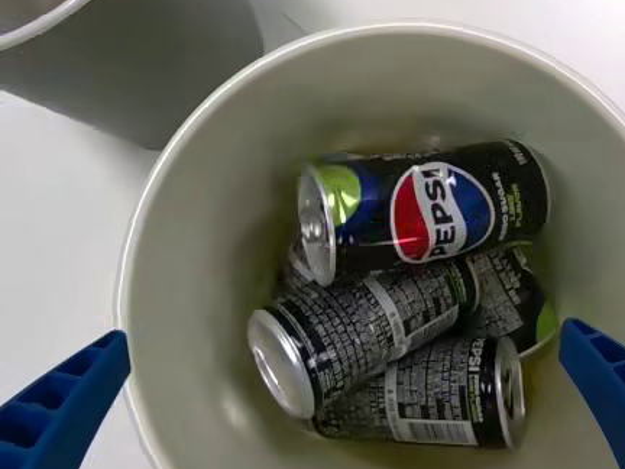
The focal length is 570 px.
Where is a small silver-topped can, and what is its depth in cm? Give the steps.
Location: (307, 348)
Endpoints: (261, 375), (441, 262)
Size in pixels = √((441 − 261)² + (375 − 262)²) = 213 px
True size ≈ 9.8 cm
Depth = focal length × true size ÷ size in pixels = 570 × 9.8 ÷ 213 = 26.2 cm
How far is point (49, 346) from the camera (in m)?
0.450
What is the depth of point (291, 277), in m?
0.296
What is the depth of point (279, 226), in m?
0.318
